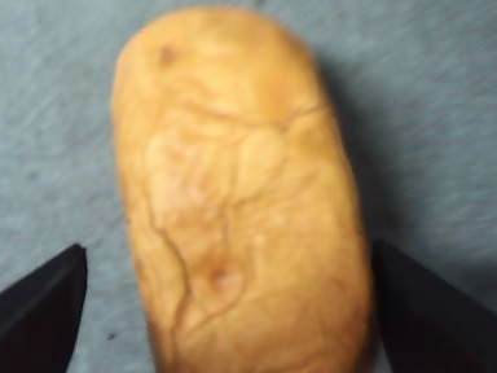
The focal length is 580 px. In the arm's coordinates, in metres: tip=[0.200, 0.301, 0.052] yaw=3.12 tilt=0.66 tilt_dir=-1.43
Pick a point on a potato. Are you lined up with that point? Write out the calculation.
Potato: pixel (238, 185)
Where the gripper would land if it went straight down: (232, 262)
Gap right in the image ≈ 0.004 m
Gap up in the image ≈ 0.012 m
Image right, in the arm's axes = (cos(yaw), sin(yaw)) = (cos(3.12), sin(3.12)) = (-1.000, 0.022)
Image up, in the arm's axes = (-sin(yaw), cos(yaw)) = (-0.022, -1.000)
Move = gap right × image right + gap up × image up = 0.004 × (-1.000, 0.022) + 0.012 × (-0.022, -1.000) = (-0.004, -0.012) m
Target = tip + move = (0.200, 0.301) + (-0.004, -0.012) = (0.196, 0.289) m
Length of the move = √((-0.004)² + (-0.012)²) = 0.013 m
Lined up (within 0.02 m)? 0.013 < 0.02, so yes
